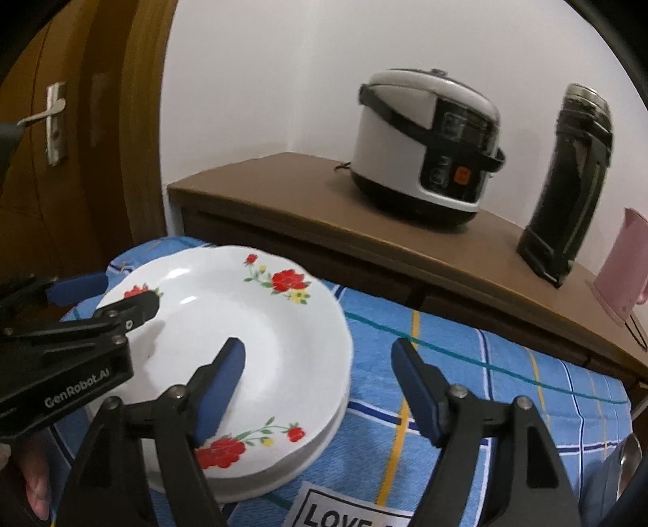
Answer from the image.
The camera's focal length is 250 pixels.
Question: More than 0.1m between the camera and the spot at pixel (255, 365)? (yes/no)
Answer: Yes.

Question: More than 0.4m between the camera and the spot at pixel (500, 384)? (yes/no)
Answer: No.

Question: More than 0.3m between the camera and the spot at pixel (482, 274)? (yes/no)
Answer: No.

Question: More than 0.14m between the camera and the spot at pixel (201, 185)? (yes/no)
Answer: Yes.

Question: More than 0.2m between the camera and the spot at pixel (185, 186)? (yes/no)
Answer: Yes.

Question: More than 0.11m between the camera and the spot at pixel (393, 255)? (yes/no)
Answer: Yes.

